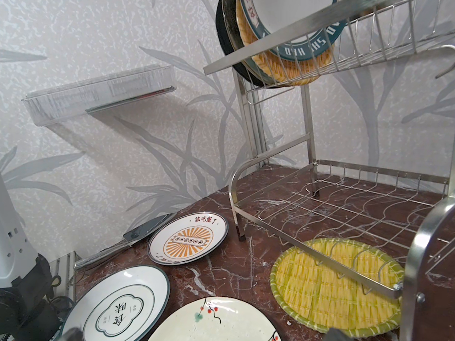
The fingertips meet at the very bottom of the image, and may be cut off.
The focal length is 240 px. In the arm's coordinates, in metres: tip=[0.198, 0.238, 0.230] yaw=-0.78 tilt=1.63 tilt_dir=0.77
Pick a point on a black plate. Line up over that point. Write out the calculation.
Black plate: at (219, 24)
Going straight down, the gripper lands: below the picture
Gap right in the picture ≈ 0.078 m
Gap up in the picture ≈ 0.359 m
Picture right, in the arm's axes = (cos(yaw), sin(yaw)) = (cos(-0.78), sin(-0.78)) = (0.711, -0.703)
Picture up, in the arm's axes = (-sin(yaw), cos(yaw)) = (0.703, 0.711)
Move = gap right × picture right + gap up × picture up = 0.078 × (0.711, -0.703) + 0.359 × (0.703, 0.711) = (0.308, 0.200) m
New position = tip + move = (0.198, 0.238) + (0.308, 0.200) = (0.506, 0.438) m
Distance to move = √(0.308² + 0.200²) = 0.367 m
Lined up before the move (within 0.02 m)? 0.367 ≥ 0.02, so no
